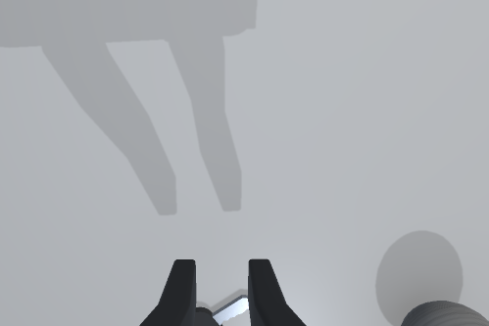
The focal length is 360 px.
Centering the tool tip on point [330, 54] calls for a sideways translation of 44 mm right.
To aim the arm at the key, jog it 4 mm left and 40 mm down.
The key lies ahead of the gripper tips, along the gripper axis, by 25 mm.
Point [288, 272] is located 46 mm from the end effector's fingertips.
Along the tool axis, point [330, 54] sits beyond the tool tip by 29 mm.
